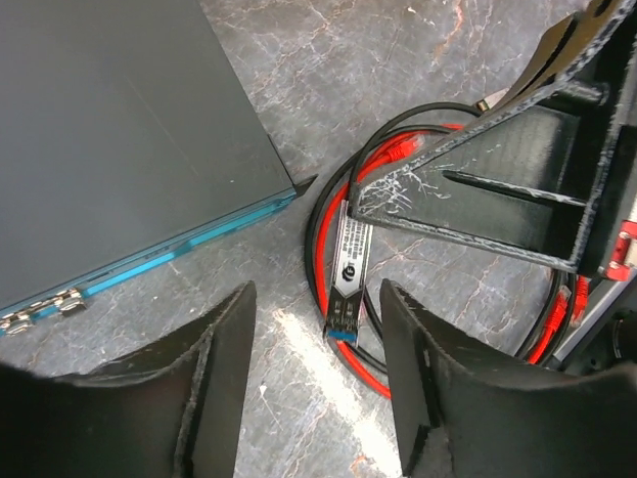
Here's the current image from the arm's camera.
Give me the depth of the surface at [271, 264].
30.1cm
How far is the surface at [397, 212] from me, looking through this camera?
14.8cm
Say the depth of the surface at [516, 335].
34.8cm
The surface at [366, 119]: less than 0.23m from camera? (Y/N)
N
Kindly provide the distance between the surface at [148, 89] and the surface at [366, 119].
18.0cm
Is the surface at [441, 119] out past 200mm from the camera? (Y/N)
Y
